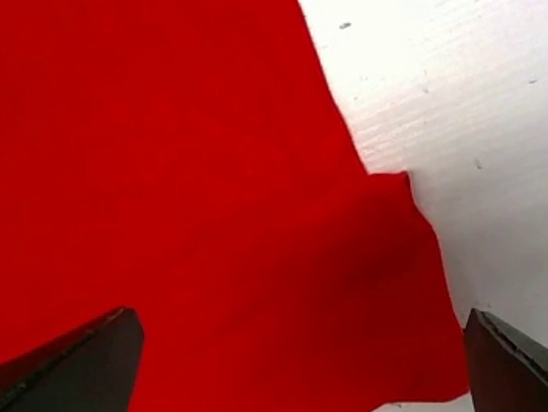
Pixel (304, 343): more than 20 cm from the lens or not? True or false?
true
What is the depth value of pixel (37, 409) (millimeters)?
roughly 99 mm
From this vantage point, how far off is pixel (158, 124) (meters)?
roughly 0.255 m
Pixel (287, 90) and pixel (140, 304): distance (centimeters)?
roughly 11.5 cm
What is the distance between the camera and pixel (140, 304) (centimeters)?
roughly 27.5 cm
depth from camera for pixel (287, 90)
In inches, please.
roughly 9.5 in
